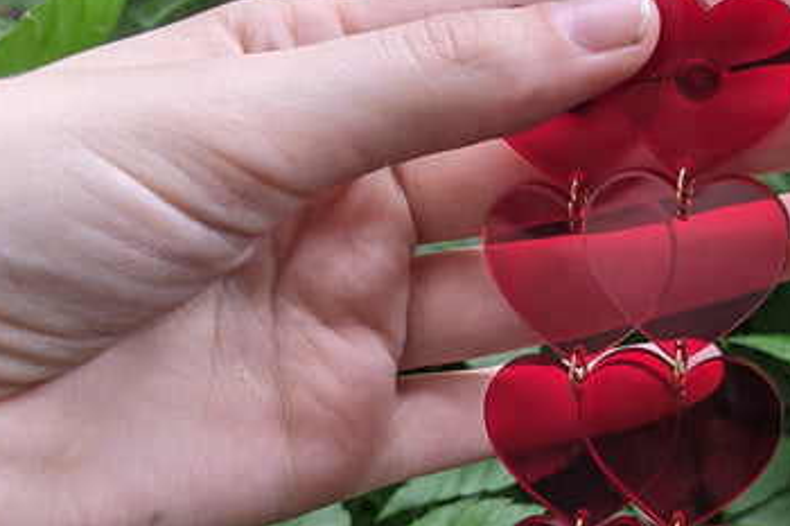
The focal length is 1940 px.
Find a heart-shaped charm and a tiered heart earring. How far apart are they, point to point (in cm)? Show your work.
Heart-shaped charm: at (685, 251), depth ~ 27.8 cm
Tiered heart earring: at (646, 432), depth ~ 28.1 cm
Offset in the image plane ~ 2.6 cm
Depth offset = 28.1 - 27.8 = 0.3 cm
Distance = sqrt(offset in the image plane**2 + depth offset**2) = sqrt(2.6**2 + 0.3**2) = 2.6 cm
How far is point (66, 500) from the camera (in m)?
0.32
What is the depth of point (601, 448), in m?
0.28
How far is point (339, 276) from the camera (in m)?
0.33
